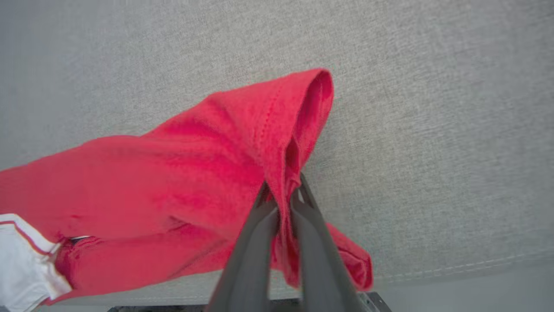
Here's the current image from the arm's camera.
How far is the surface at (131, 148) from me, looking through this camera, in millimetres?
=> roughly 166 millimetres
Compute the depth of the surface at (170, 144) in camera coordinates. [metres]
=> roughly 0.158 metres
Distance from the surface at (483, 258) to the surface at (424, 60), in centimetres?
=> roughly 13.0 centimetres
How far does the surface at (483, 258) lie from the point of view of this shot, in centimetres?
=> roughly 12.6 centimetres
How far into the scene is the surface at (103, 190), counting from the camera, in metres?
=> roughly 0.176 metres
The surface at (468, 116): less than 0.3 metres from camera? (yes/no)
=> yes
